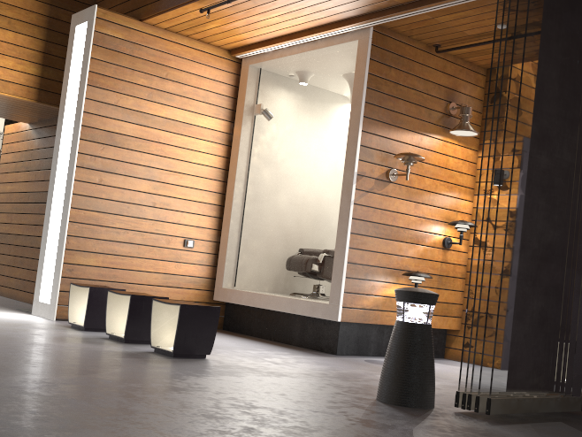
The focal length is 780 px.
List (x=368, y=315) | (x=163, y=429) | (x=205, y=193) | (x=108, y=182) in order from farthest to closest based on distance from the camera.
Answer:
1. (x=205, y=193)
2. (x=108, y=182)
3. (x=368, y=315)
4. (x=163, y=429)

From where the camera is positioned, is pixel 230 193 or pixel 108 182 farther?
pixel 230 193

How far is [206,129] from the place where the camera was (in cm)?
849

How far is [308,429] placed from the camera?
11.6 feet

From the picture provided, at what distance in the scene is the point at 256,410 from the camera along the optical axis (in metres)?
3.86

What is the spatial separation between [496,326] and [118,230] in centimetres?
450

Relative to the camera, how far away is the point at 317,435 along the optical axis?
342 centimetres

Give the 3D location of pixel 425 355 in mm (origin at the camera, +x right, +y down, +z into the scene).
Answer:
(794, 804, 4593)

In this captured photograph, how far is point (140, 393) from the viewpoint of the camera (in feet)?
13.1

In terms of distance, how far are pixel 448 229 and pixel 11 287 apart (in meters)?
5.46

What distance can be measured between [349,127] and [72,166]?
2.70 meters

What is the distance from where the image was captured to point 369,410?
4243 mm

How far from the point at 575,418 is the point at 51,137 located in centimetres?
685

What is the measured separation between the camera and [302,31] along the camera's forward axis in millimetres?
7676

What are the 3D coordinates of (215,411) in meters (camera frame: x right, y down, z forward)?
(-0.36, 0.92, 3.71)

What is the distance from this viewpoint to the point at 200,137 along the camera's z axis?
8439 mm

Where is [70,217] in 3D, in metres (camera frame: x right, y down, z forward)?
(-2.12, -0.01, 7.54)

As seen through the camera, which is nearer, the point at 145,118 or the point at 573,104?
the point at 573,104

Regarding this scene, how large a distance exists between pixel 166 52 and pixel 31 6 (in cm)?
162

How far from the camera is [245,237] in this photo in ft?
28.3

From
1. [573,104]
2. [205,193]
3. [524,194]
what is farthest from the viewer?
[205,193]

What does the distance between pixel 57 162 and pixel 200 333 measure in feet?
10.1
